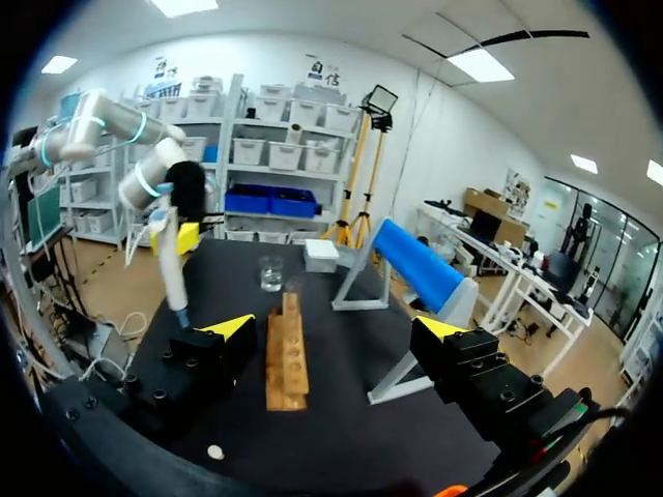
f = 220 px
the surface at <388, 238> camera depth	45.7 centimeters
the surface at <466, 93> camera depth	225.1 centimeters
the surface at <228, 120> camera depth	151.3 centimeters
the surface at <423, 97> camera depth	225.7 centimeters
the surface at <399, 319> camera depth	57.2 centimeters
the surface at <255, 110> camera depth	173.6 centimeters
